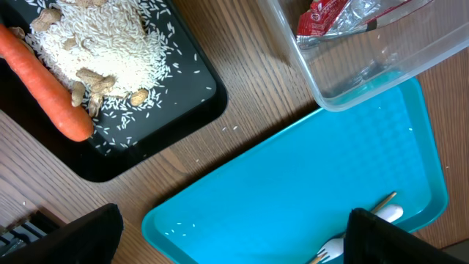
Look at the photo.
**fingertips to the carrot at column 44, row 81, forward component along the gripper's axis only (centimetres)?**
Approx. 15.4 cm

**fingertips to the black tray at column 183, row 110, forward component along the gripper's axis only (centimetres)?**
Approx. 19.0 cm

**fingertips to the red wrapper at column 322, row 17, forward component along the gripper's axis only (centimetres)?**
Approx. 16.0 cm

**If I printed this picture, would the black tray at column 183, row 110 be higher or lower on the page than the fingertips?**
Higher

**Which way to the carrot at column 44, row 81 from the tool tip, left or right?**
Left

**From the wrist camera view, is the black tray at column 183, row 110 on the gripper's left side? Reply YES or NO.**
YES

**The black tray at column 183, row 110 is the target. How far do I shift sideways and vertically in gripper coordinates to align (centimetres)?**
6.0 cm left / 2.7 cm down

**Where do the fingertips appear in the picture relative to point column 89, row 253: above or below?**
Above

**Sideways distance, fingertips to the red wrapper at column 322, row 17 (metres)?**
0.077 m right

